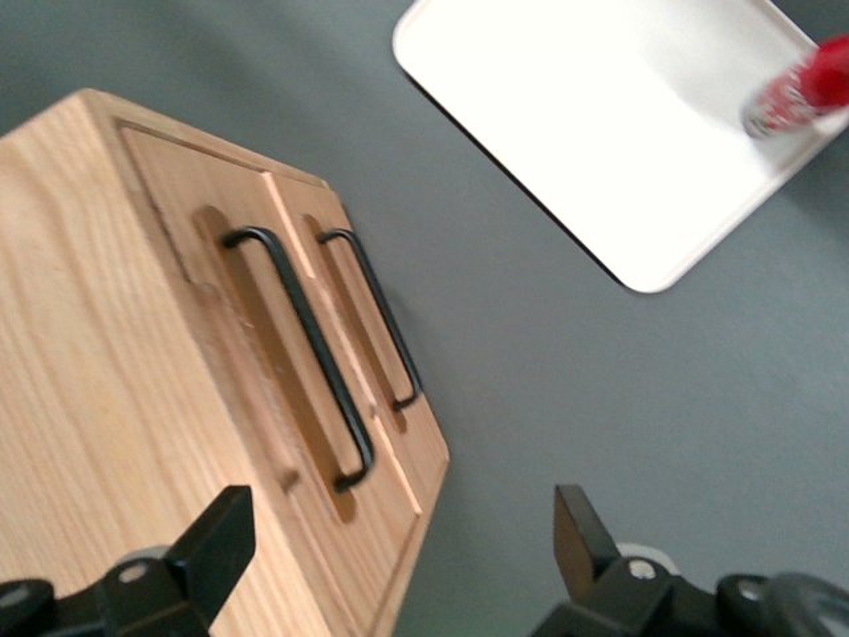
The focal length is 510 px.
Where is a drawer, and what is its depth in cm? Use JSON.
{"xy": [358, 527], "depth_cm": 31.5}
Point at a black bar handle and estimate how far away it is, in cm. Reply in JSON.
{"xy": [263, 235], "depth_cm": 29.5}
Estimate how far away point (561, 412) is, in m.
0.566
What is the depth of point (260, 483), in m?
0.249
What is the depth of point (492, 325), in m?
0.565
